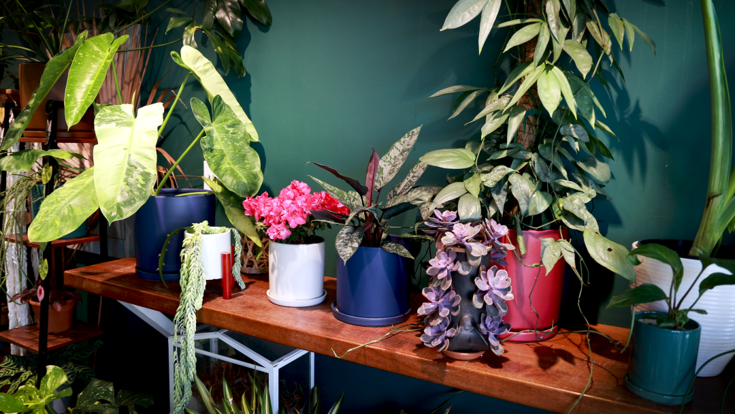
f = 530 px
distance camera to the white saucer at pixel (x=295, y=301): 131 cm
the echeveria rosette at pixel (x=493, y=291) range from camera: 102 cm
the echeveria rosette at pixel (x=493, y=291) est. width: 9 cm
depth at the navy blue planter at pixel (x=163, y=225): 144 cm
